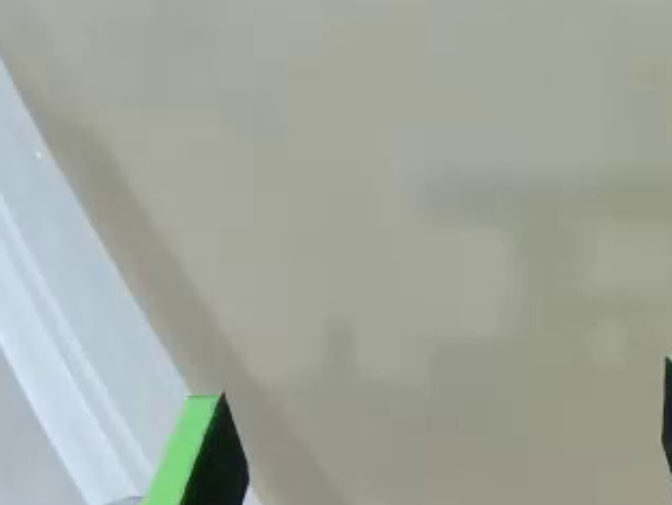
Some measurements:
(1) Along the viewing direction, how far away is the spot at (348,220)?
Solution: 9.7 inches
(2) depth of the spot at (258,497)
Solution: 9.9 inches
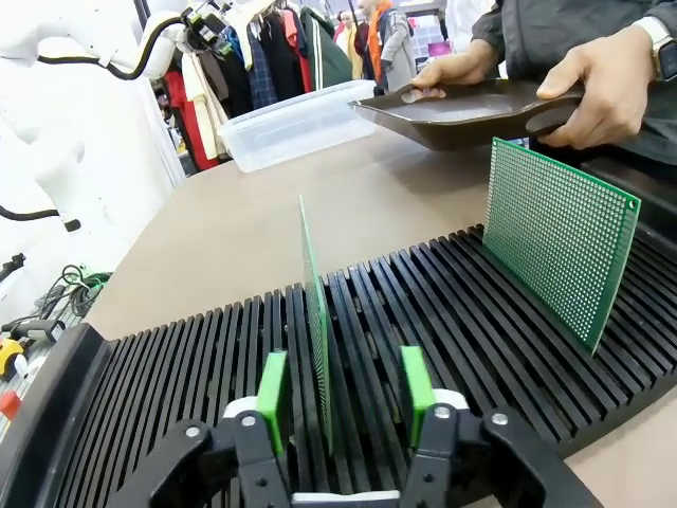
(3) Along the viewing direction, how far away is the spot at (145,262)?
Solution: 17.7 inches
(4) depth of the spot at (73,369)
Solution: 8.6 inches
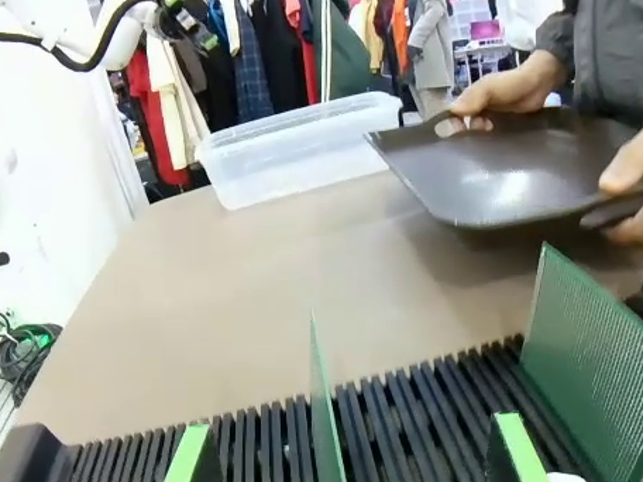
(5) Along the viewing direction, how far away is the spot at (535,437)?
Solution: 8.9 inches
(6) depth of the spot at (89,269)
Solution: 77.0 inches
